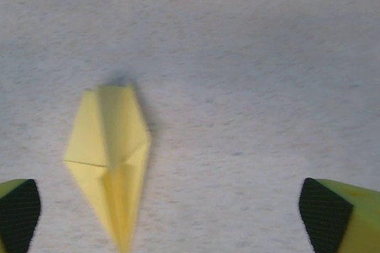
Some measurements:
To bring the tool in line with the paper plane at 112,155, nudge it left.
Only counting the approach direction, the paper plane at 112,155 is forward of the fingertip plane by 186 millimeters.
